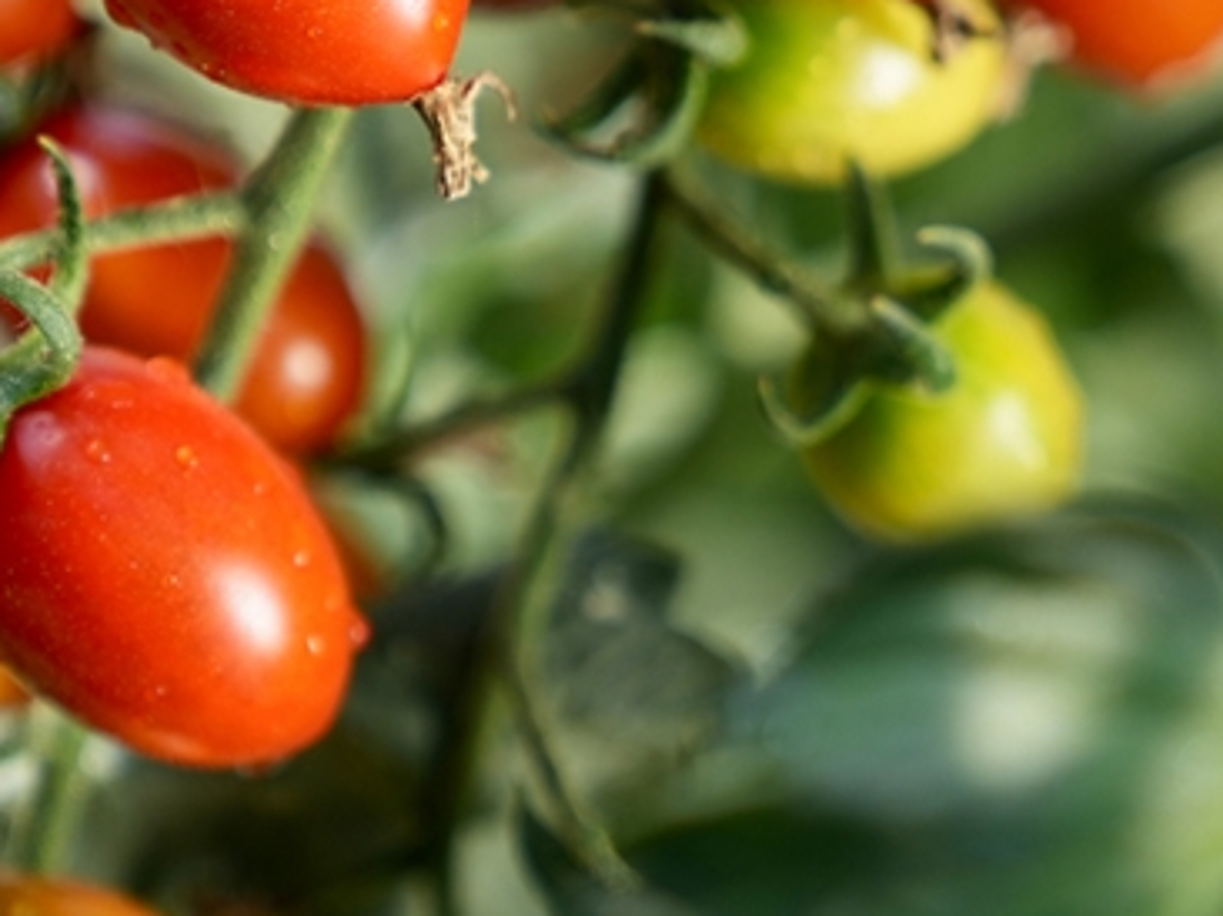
Give me the range from the camera to the green unripe tomato @ [850, 81]. (Unit: meters)
Answer:
0.304
How far does the camera sit from the spot at [289, 536], in meters?
Answer:
0.280
Depth comparison between the spot at [312, 389] and the spot at [1217, 105]: which is farther?
Answer:
spot at [1217, 105]
In three-dimensional space, how far apart are the green unripe tomato @ [850, 81] and the spot at [1217, 105], in meters?
Answer:
0.127
